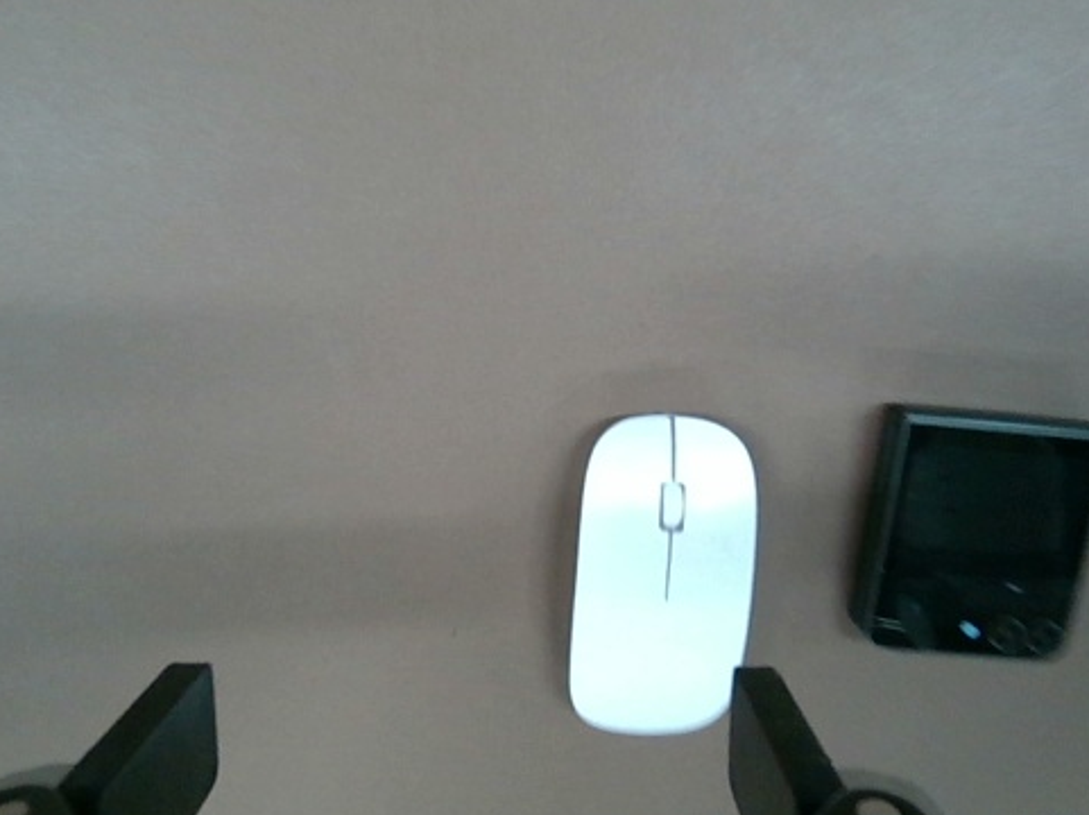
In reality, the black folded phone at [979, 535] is 8 cm wide.
